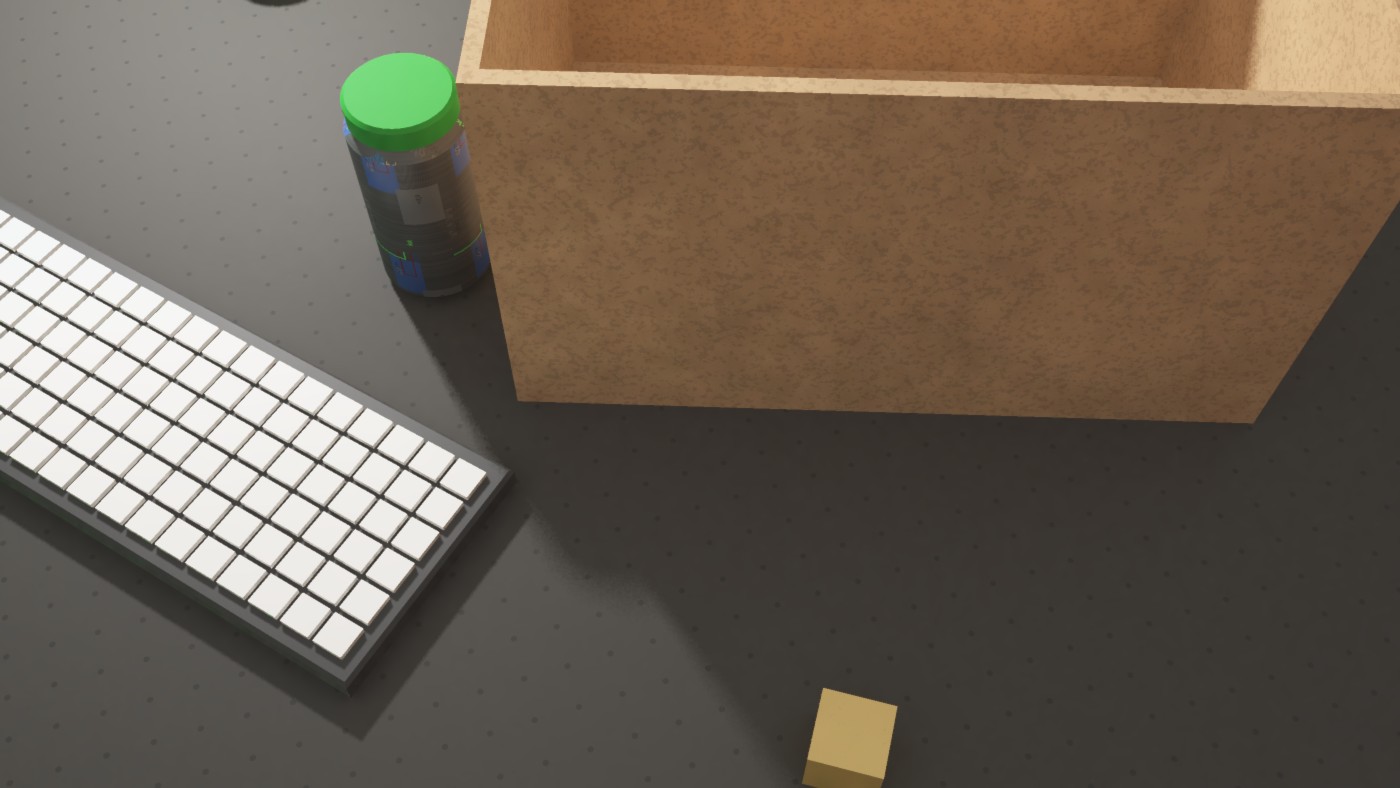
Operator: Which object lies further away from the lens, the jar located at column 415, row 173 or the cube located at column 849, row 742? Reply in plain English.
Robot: In this photo, of the jar located at column 415, row 173 and the cube located at column 849, row 742, the more distant one is the jar.
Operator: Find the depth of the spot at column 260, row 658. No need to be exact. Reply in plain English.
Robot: The image puts the spot at column 260, row 658 at a depth of 24 in.
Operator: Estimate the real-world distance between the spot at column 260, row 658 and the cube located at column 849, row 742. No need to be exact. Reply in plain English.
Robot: The segment joining the spot at column 260, row 658 and the cube located at column 849, row 742 has a length of 11 in.
